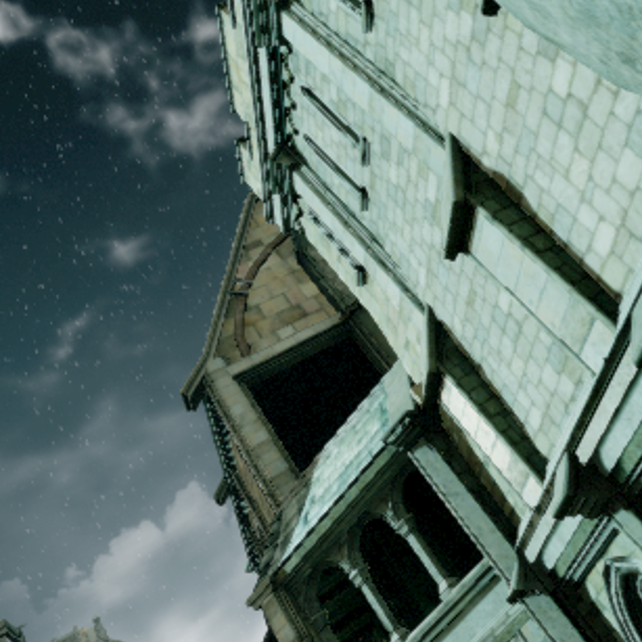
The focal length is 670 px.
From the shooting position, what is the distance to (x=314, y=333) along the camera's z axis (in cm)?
1860

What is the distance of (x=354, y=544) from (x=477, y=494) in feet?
10.7

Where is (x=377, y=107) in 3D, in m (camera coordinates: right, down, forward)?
(0.84, -3.10, 9.35)

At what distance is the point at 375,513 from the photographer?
13180 millimetres

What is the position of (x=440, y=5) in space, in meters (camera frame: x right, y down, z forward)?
(1.40, -3.69, 7.32)

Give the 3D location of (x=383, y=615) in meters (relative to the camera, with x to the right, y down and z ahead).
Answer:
(1.23, 5.27, 12.80)

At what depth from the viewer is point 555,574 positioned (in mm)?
10041

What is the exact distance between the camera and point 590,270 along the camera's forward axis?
670 centimetres

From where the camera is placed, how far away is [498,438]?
9452 mm

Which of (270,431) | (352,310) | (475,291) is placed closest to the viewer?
(475,291)

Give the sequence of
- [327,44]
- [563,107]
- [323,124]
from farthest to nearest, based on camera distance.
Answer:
[323,124], [327,44], [563,107]

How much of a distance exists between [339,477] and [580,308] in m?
8.13

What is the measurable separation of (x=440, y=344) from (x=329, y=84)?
4.68 metres

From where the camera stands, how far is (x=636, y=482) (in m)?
7.50

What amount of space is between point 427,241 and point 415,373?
3456 millimetres

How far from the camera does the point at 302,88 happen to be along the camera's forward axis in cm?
1197

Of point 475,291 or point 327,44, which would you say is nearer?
point 475,291

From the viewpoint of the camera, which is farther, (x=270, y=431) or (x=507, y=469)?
(x=270, y=431)

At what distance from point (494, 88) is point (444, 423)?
6855 mm

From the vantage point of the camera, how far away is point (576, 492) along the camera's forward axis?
7620 mm

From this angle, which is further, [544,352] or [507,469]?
[507,469]

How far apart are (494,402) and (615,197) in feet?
14.7

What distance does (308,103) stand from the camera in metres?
11.9
